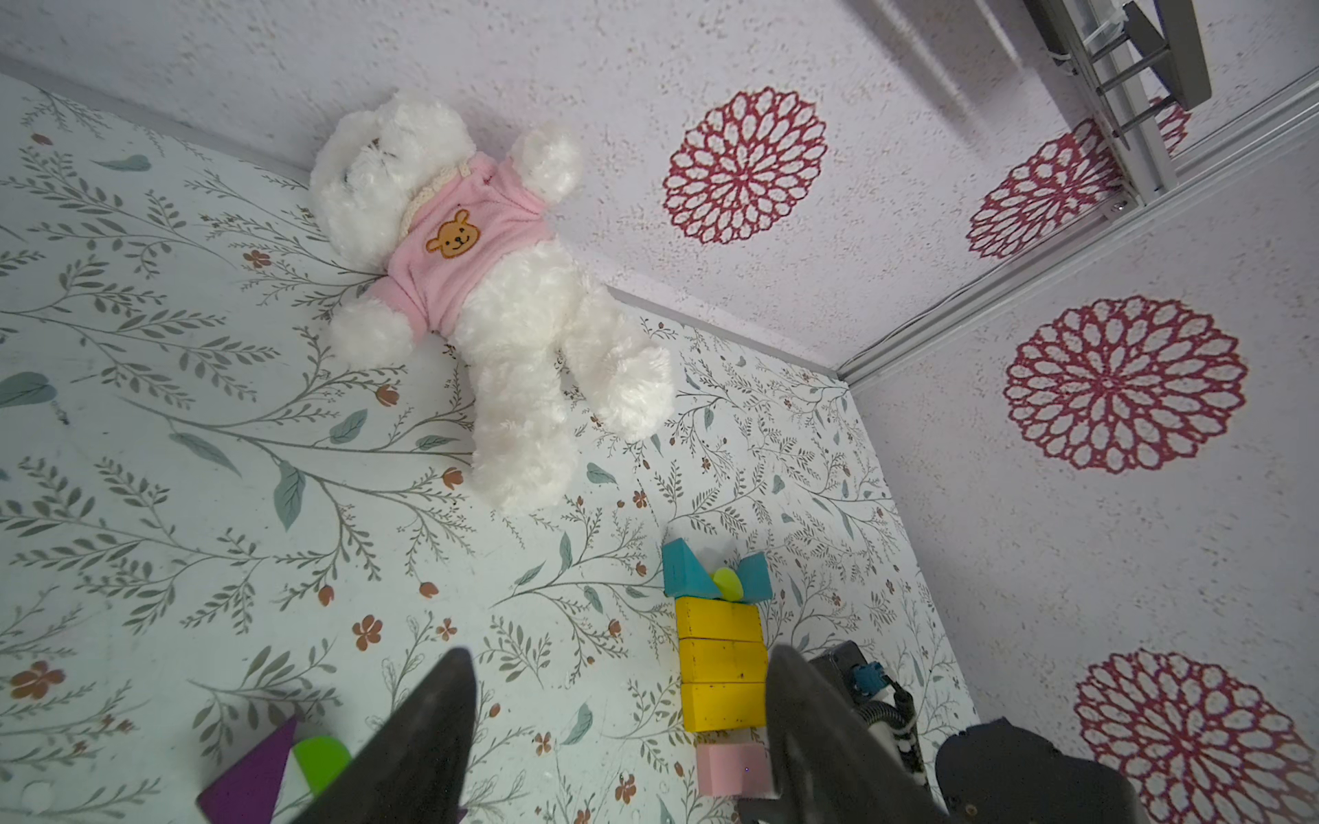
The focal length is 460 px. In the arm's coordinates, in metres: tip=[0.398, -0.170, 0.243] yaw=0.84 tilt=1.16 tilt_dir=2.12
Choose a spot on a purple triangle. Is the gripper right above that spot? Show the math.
Purple triangle: at (240, 796)
Going straight down, the gripper lands at: (395, 716)
Gap right in the image ~ -0.059 m
Gap up in the image ~ -0.031 m
Image right, in the arm's axes = (cos(yaw), sin(yaw)) = (cos(0.84), sin(0.84)) = (0.667, 0.745)
Image up, in the arm's axes = (-sin(yaw), cos(yaw)) = (-0.745, 0.667)
Move = gap right * image right + gap up * image up = -0.059 * (0.667, 0.745) + (-0.031) * (-0.745, 0.667) = (-0.016, -0.065) m
Target = tip + move = (0.398, -0.170) + (-0.016, -0.065) = (0.382, -0.235) m
Distance to move = sqrt((-0.016)**2 + (-0.065)**2) = 0.067 m
Lined up (within 0.02 m)? 0.067 >= 0.02, so no
